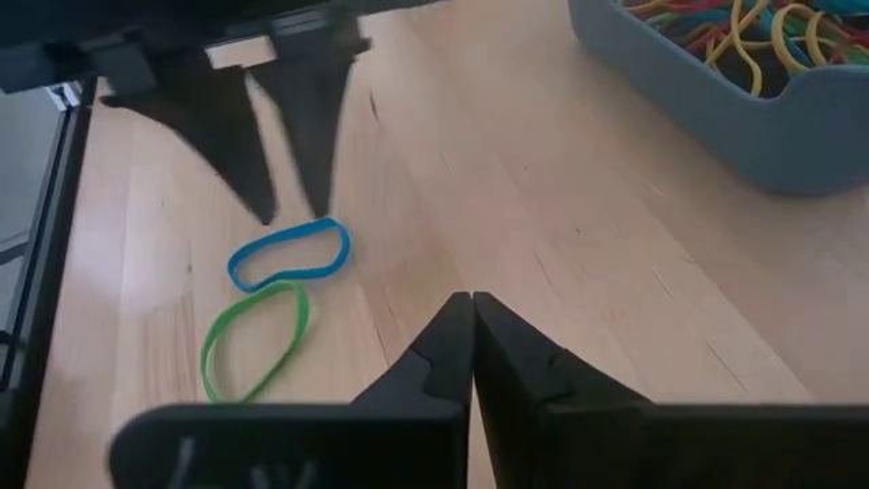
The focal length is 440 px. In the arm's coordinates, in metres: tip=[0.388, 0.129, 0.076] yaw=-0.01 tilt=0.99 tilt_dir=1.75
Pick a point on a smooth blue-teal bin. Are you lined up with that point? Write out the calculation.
Smooth blue-teal bin: at (789, 137)
Going straight down, the gripper lands at: (519, 406)
Gap right in the image ≈ 0.113 m
Gap up in the image ≈ 0.078 m
Image right, in the arm's axes = (cos(yaw), sin(yaw)) = (cos(-0.01), sin(-0.01)) = (1.000, -0.010)
Image up, in the arm's axes = (-sin(yaw), cos(yaw)) = (0.010, 1.000)
Move = gap right × image right + gap up × image up = 0.113 × (1.000, -0.010) + 0.078 × (0.010, 1.000) = (0.114, 0.077) m
Target = tip + move = (0.388, 0.129) + (0.114, 0.077) = (0.502, 0.206) m
Length of the move = √(0.114² + 0.077²) = 0.138 m
Lined up (within 0.02 m)? 0.138 ≥ 0.02, so no
